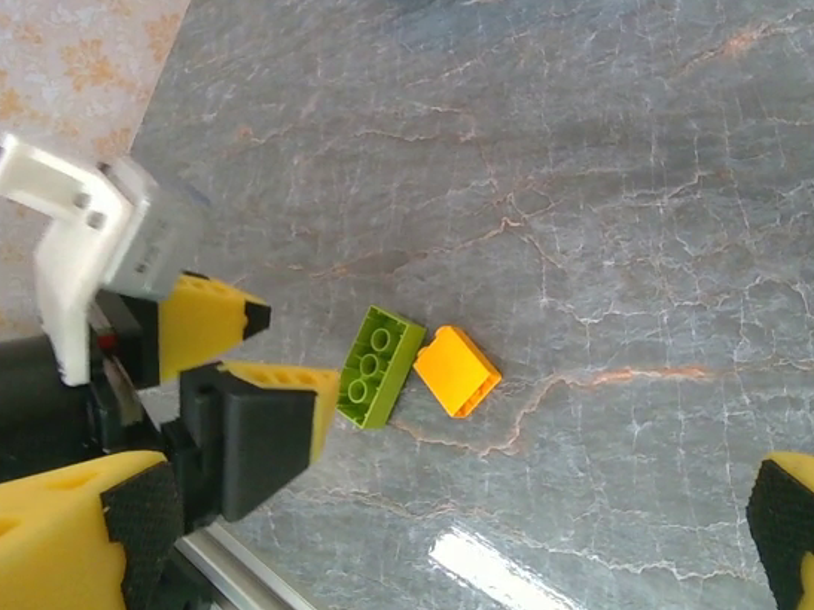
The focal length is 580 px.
How far must the arm move sideways so the gripper is aligned with the small green brick at pixel (380, 362)?
Left: 4.5 centimetres.
How far ahead of the fingertips is the small green brick at pixel (380, 362), measured along the gripper's pointing direction?
20.2 centimetres.
